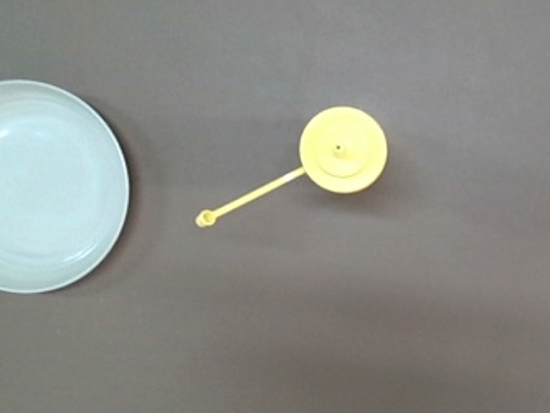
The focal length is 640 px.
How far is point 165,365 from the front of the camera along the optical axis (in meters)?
0.656

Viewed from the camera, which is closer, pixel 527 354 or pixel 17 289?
pixel 527 354

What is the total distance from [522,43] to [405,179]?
0.172 meters

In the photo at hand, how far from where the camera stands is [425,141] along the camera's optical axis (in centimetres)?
60.3

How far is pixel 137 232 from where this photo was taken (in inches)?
25.63

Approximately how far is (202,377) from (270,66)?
0.312m

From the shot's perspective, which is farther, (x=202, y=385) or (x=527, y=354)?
(x=202, y=385)

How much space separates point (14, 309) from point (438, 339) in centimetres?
41.9

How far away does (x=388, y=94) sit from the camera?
606 mm

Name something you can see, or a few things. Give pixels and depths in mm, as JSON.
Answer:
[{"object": "bottle", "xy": [342, 151], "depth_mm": 449}, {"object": "plate", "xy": [22, 184], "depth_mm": 659}]

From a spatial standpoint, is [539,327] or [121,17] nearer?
[539,327]

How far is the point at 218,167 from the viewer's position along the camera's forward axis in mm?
635

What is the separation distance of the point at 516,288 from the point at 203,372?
319mm

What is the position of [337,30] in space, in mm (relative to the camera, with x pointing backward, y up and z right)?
(-609, 168, 61)

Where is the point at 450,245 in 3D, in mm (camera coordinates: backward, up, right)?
(-606, -38, 170)

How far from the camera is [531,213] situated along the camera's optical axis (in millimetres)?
592

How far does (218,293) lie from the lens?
2.110 feet

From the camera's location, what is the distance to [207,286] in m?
0.644
